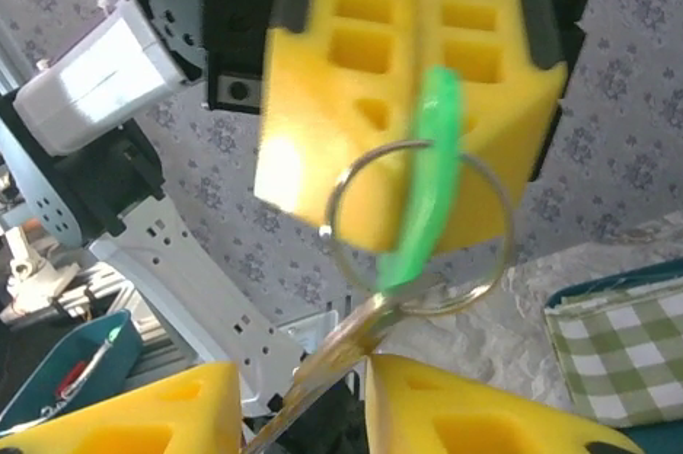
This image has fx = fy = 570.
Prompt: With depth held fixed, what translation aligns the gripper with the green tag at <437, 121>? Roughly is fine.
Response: right by 17 millimetres; up by 47 millimetres

